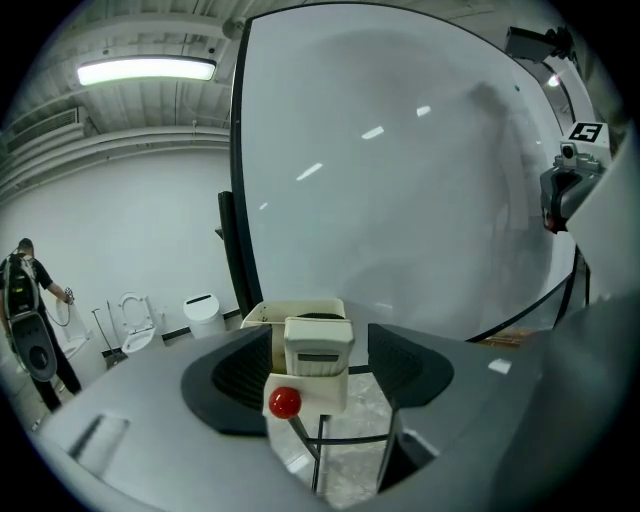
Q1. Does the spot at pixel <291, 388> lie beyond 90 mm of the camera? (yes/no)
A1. Yes

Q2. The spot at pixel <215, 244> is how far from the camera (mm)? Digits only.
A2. 1942

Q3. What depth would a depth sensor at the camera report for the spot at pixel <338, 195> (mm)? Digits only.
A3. 194

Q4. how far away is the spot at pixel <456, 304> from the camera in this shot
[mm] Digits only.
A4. 206

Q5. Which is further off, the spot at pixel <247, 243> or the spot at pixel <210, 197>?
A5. spot at pixel <210, 197>

